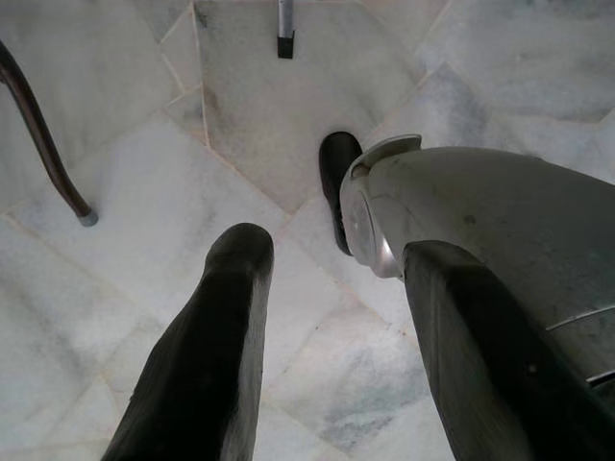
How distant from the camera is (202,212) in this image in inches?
24.26

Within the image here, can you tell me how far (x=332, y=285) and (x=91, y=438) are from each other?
51.4 centimetres

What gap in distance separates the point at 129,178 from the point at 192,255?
0.506ft

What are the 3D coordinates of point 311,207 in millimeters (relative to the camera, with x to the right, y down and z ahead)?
(-1, -30, 615)

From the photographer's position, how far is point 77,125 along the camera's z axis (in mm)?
591

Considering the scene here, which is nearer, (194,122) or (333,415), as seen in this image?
(194,122)

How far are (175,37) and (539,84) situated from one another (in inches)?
21.42

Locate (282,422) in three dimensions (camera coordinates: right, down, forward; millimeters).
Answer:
(-52, 345, 691)

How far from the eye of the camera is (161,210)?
61.5 centimetres

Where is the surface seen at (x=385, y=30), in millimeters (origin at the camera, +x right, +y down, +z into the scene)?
(107, -286, 569)

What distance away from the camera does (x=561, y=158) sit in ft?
2.009

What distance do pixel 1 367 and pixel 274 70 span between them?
67.2 cm

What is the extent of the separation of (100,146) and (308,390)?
1.715 feet

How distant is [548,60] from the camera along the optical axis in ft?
1.910

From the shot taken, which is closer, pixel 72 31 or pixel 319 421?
pixel 72 31

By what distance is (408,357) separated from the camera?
26.24 inches

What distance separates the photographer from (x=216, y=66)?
57.6cm

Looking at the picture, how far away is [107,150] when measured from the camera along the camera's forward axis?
59.8 centimetres

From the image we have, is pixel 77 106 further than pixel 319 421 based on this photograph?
No

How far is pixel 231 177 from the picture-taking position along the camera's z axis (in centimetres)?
60.6

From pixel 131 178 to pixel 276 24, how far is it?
31.7cm
